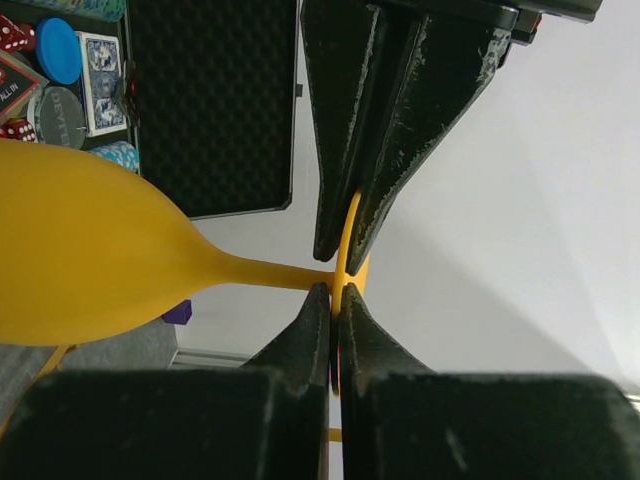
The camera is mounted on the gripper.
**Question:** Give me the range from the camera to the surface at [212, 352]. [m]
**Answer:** 0.88m

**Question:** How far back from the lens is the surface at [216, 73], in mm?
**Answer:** 540mm

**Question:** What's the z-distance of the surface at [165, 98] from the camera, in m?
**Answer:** 0.52m

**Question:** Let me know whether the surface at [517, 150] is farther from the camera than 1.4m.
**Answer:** no

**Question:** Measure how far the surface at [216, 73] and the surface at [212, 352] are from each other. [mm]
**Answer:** 560mm

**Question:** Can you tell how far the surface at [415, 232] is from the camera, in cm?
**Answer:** 72cm

